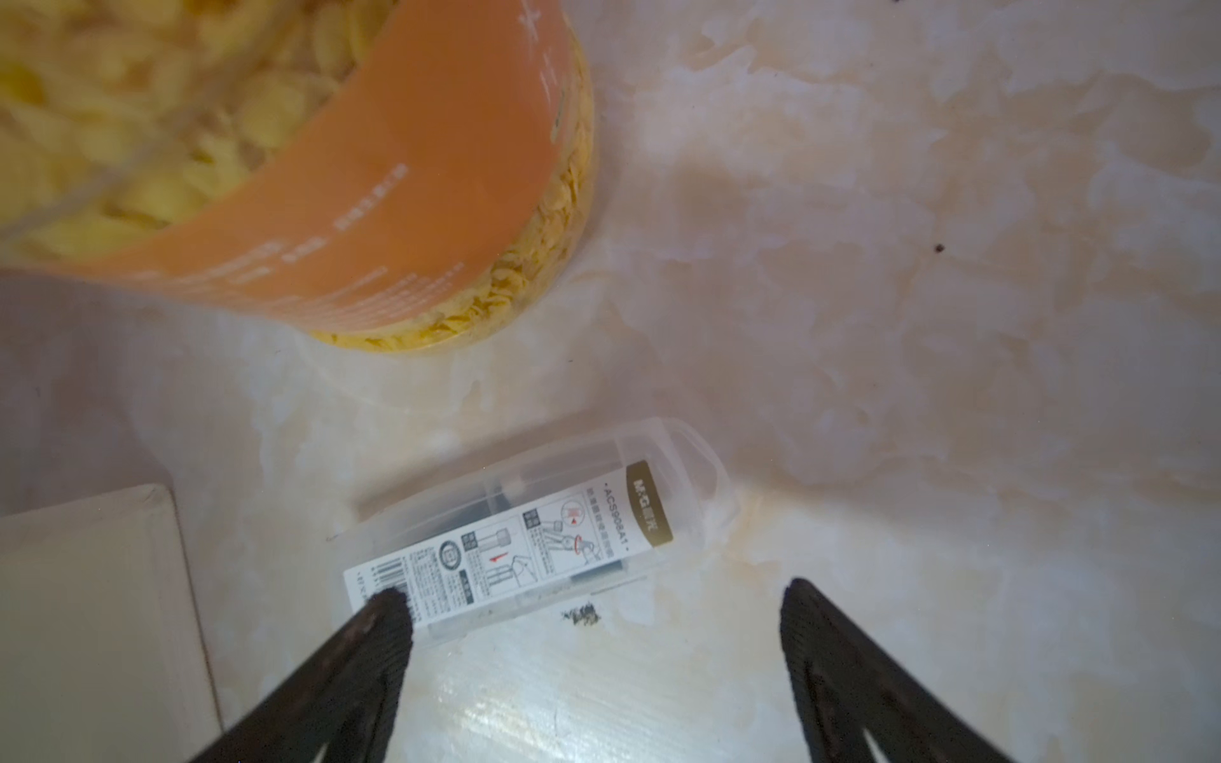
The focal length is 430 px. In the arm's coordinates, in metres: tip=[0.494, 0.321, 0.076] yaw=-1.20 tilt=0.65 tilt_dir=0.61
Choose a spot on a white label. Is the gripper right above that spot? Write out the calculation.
White label: pixel (574, 531)
Spot straight below the gripper: (622, 562)
Error right in the picture: about -0.016 m
Error up in the picture: about 0.008 m
Picture right, in the arm's axes = (cos(yaw), sin(yaw)) = (cos(-1.20), sin(-1.20)) = (0.362, -0.932)
Picture up, in the arm's axes = (-sin(yaw), cos(yaw)) = (0.932, 0.362)
Move = error right * picture right + error up * picture up = -0.016 * (0.362, -0.932) + 0.008 * (0.932, 0.362) = (0.002, 0.018) m
Target = tip + move = (0.494, 0.321) + (0.002, 0.018) = (0.496, 0.339) m
Distance to move = sqrt(0.002^2 + 0.018^2) = 0.018 m
Lined up (within 0.02 m)? 0.018 < 0.02, so yes
